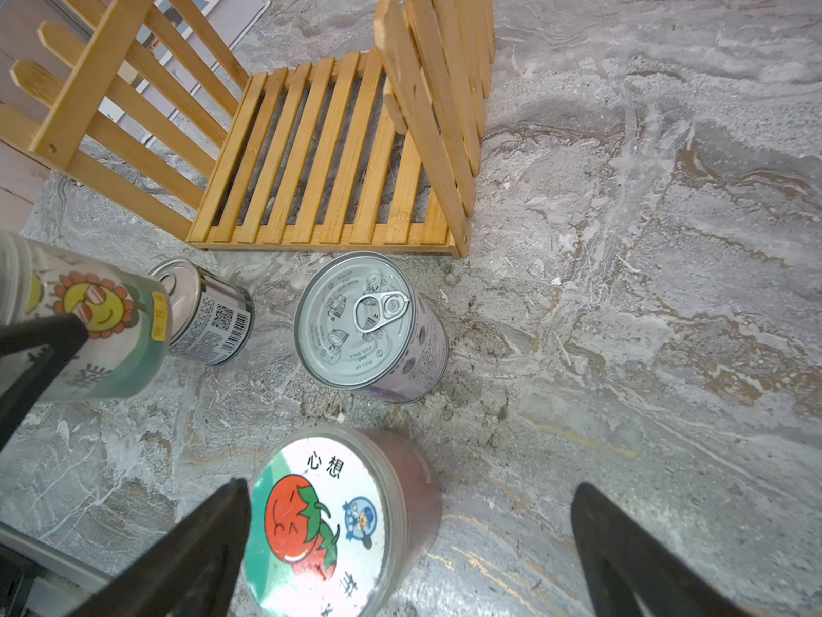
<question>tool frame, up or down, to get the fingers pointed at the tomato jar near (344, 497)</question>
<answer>down</answer>
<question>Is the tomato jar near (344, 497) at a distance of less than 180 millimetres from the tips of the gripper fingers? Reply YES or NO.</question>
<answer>YES</answer>
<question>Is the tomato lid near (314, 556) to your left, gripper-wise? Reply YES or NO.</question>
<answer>YES</answer>
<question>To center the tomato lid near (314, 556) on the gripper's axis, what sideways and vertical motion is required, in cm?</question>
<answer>left by 4.4 centimetres and down by 7.6 centimetres</answer>
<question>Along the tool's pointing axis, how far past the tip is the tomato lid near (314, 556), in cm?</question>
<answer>roughly 2.9 centimetres</answer>
